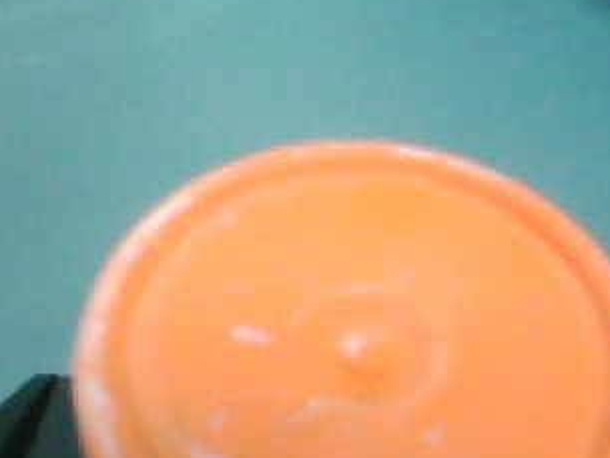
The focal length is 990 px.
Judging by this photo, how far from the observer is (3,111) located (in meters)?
1.952

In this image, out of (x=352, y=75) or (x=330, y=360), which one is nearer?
(x=330, y=360)

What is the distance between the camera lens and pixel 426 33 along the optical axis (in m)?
2.000

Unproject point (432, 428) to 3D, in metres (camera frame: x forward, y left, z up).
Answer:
(0.088, -0.011, -0.017)

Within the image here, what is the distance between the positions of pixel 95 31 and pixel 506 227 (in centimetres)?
212.6

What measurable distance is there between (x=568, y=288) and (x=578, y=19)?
202.1 centimetres

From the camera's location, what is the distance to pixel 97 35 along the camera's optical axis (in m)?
2.115

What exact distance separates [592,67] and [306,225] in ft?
6.170

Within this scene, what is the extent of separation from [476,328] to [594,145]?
169.9 cm

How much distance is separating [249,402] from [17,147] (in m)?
1.865

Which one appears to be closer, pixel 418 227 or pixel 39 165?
pixel 418 227

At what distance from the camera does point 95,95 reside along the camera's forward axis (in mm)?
1964

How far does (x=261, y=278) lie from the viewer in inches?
3.82

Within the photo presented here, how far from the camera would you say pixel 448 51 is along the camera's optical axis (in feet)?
6.401

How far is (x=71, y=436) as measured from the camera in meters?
0.111

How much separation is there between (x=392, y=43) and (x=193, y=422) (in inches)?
76.96

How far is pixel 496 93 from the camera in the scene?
1.841 metres

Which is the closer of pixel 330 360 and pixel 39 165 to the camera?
pixel 330 360

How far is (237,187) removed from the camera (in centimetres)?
10.4

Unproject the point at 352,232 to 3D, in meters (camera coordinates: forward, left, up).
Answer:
(0.100, -0.005, 0.000)

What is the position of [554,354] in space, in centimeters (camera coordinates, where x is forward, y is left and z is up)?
(9.2, -2.3, -1.2)
